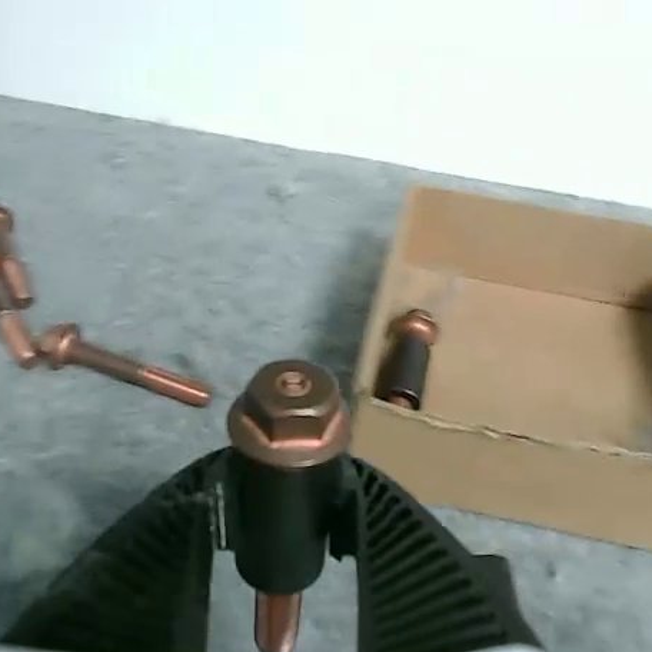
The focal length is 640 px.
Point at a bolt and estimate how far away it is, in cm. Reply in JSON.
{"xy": [62, 343], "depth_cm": 26.7}
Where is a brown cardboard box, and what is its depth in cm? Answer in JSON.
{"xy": [598, 351], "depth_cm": 31.4}
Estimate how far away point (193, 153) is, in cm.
43.9
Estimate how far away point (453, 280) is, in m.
0.35
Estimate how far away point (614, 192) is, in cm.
43.1
